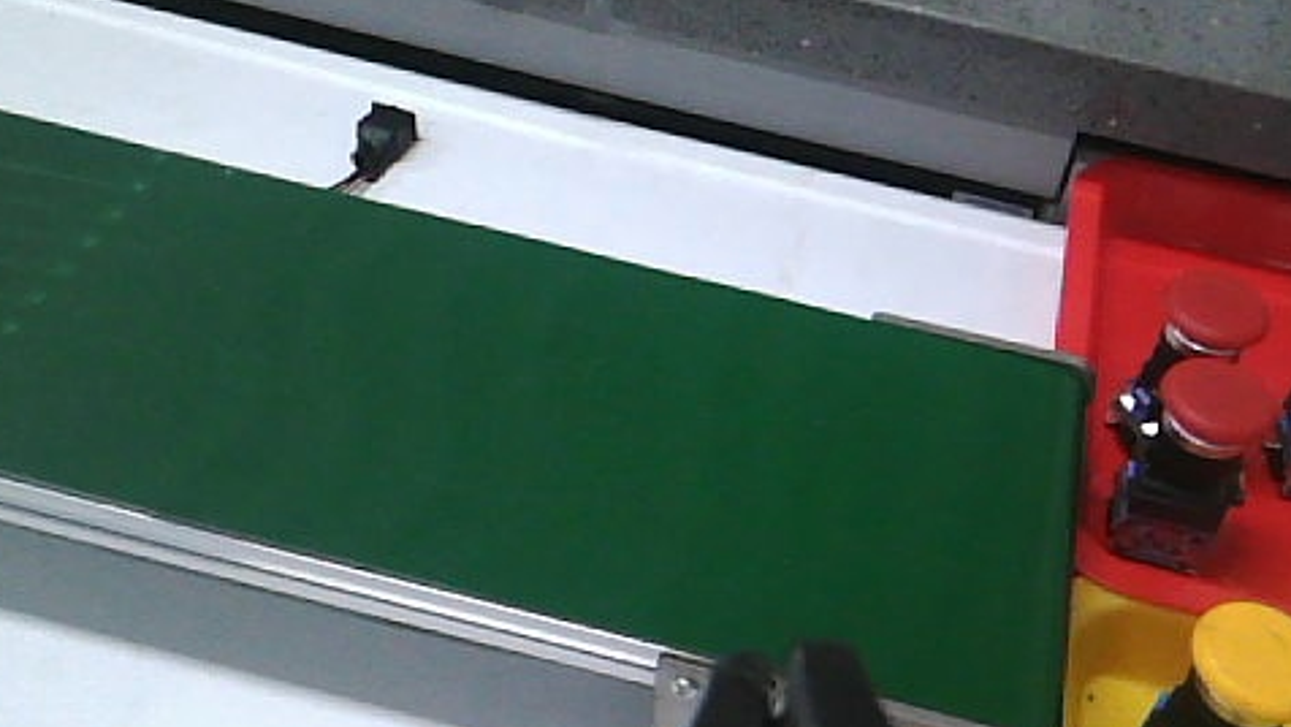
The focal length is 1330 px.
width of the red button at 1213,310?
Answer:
about 3.7 centimetres
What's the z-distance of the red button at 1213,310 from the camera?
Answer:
about 47.3 centimetres
